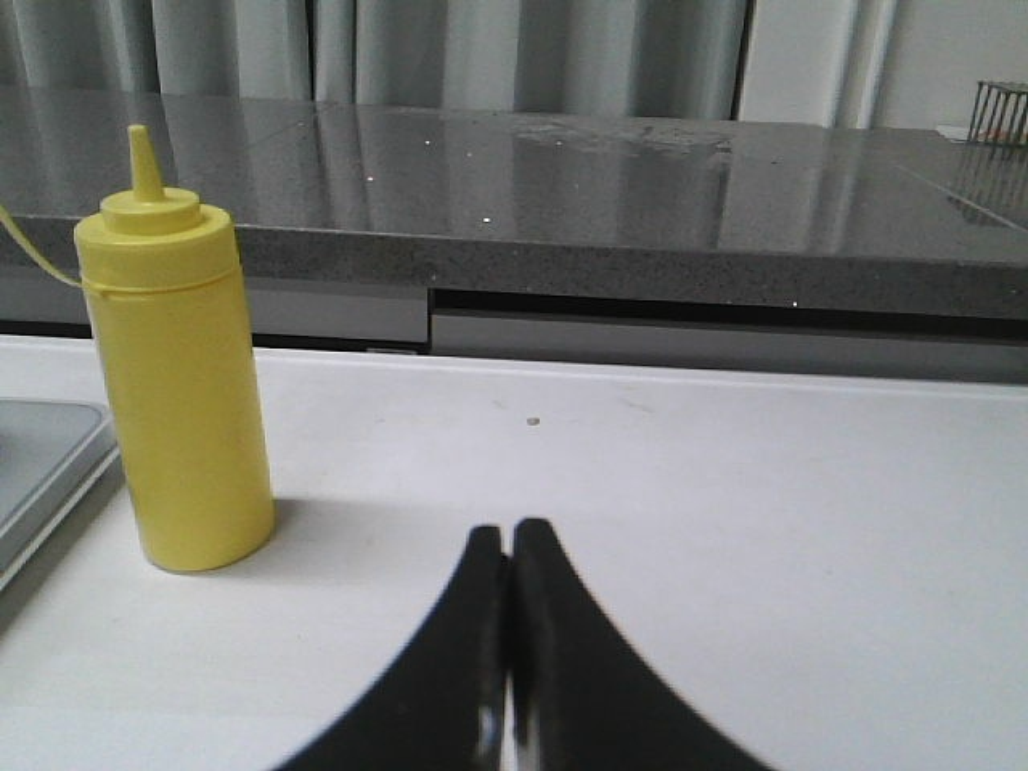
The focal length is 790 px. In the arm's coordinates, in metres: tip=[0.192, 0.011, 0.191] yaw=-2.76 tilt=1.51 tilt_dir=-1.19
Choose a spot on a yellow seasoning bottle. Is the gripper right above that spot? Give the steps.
Yellow seasoning bottle: at (158, 256)
Spot straight below the gripper: below the image
Error right in the image: about -0.139 m
Error up in the image: about 0.202 m
Image right, in the arm's axes = (cos(yaw), sin(yaw)) = (cos(-2.76), sin(-2.76)) = (-0.928, -0.372)
Image up, in the arm's axes = (-sin(yaw), cos(yaw)) = (0.372, -0.928)
Move = error right * image right + error up * image up = -0.139 * (-0.928, -0.372) + 0.202 * (0.372, -0.928) = (0.204, -0.136) m
Goal = tip + move = (0.192, 0.011) + (0.204, -0.136) = (0.396, -0.125) m
Length of the move = sqrt(0.204^2 + (-0.136)^2) = 0.245 m
Lined up (within 0.02 m)? 0.245 >= 0.02, so no
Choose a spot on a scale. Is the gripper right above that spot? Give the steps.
Scale: at (58, 445)
Spot straight below the gripper: below the image
Error right in the image: about -0.233 m
Error up in the image: about 0.259 m
Image right, in the arm's axes = (cos(yaw), sin(yaw)) = (cos(-2.76), sin(-2.76)) = (-0.928, -0.372)
Image up, in the arm's axes = (-sin(yaw), cos(yaw)) = (0.372, -0.928)
Move = error right * image right + error up * image up = -0.233 * (-0.928, -0.372) + 0.259 * (0.372, -0.928) = (0.313, -0.154) m
Goal = tip + move = (0.192, 0.011) + (0.313, -0.154) = (0.505, -0.143) m
Length of the move = sqrt(0.313^2 + (-0.154)^2) = 0.349 m
Lined up (within 0.02 m)? 0.349 >= 0.02, so no
